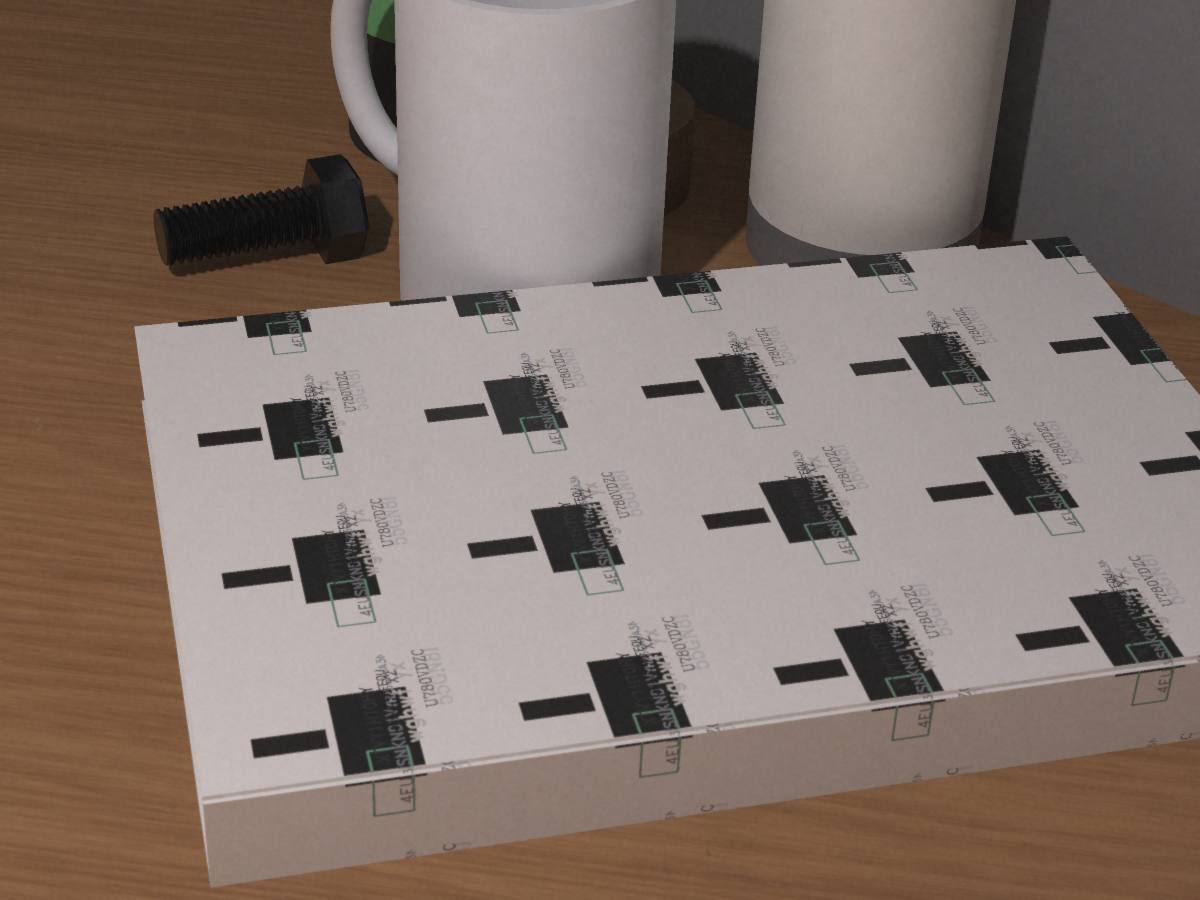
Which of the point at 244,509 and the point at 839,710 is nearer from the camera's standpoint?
the point at 839,710

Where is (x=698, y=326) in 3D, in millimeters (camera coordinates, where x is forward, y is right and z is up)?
(549, 24, 30)

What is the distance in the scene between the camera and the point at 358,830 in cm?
42.2

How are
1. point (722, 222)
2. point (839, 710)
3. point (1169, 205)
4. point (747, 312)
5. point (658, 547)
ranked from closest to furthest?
point (839, 710)
point (658, 547)
point (747, 312)
point (1169, 205)
point (722, 222)

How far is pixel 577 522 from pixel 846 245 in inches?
5.93

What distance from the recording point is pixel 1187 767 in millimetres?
458

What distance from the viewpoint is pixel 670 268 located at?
24.25 inches

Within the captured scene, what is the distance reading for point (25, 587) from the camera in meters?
0.493

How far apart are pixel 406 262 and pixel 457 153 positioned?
0.046 meters

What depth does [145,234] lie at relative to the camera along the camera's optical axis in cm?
62.1

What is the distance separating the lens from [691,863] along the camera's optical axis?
1.414 feet

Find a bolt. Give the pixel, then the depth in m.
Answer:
(273, 218), 0.598 m

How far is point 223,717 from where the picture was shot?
42.7cm

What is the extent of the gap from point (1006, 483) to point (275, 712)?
0.569 feet

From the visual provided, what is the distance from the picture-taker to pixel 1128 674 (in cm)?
44.9

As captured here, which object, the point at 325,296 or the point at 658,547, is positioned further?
the point at 325,296

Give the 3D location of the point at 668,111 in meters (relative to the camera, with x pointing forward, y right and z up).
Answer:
(0.566, 0.017, 0.086)

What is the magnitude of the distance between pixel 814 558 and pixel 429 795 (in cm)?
10.3
